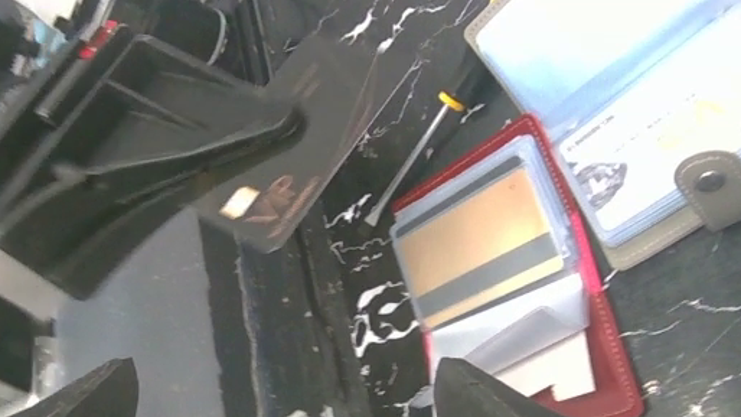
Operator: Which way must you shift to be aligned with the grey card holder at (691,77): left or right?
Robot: Right.
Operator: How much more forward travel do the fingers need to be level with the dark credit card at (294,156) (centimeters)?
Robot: 9.5 centimeters.
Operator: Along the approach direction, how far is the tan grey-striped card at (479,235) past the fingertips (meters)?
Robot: 0.146 meters.
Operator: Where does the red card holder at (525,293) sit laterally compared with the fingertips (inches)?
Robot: Right 4.8 inches.
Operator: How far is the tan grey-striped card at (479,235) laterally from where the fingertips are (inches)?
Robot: Right 4.2 inches.
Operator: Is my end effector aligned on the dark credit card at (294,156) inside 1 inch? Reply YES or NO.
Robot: YES.
